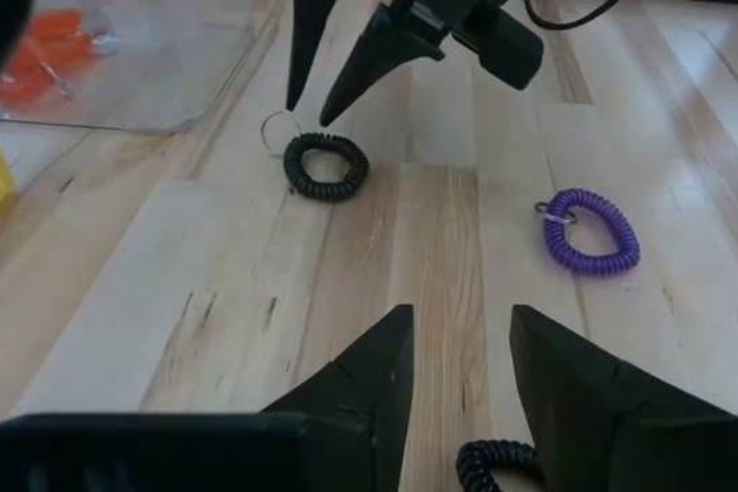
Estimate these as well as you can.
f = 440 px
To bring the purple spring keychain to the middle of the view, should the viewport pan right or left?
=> right
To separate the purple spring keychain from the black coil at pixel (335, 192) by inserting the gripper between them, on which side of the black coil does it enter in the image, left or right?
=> right
